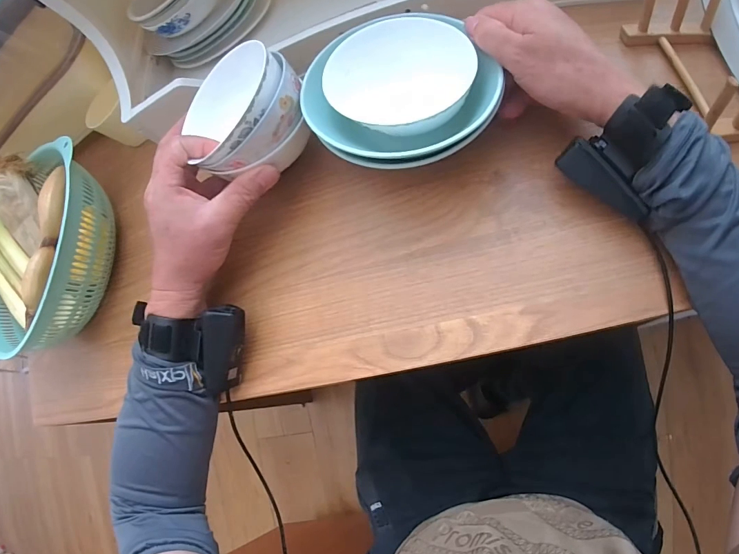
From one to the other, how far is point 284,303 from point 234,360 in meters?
0.06

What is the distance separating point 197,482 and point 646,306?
406 millimetres

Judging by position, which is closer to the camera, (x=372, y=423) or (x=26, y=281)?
(x=26, y=281)

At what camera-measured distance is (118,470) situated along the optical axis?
301mm

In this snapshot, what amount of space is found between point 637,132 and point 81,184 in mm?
485

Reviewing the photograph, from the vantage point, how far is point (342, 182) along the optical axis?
0.35 meters

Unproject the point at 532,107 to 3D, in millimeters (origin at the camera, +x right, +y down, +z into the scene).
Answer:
(131, -140, 307)

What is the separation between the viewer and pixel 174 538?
0.28 metres

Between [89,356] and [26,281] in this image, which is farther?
[89,356]

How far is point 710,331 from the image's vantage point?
8.94 inches

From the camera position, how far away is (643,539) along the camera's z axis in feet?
1.33

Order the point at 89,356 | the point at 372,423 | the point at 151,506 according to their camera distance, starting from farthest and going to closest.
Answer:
the point at 372,423, the point at 89,356, the point at 151,506

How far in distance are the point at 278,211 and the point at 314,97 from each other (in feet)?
0.38

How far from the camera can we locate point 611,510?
1.364ft

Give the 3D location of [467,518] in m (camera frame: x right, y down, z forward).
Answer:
(0.107, 0.251, 0.387)

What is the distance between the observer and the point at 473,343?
294 millimetres

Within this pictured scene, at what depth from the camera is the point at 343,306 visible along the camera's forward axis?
0.33 meters

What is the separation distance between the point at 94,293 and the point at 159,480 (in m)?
0.22

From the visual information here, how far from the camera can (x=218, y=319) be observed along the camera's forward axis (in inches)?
12.31

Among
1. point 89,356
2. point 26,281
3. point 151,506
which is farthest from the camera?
point 89,356

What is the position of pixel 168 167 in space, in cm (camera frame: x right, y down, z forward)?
(-15.3, -8.9, 29.5)

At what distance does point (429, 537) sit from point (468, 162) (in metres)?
0.37
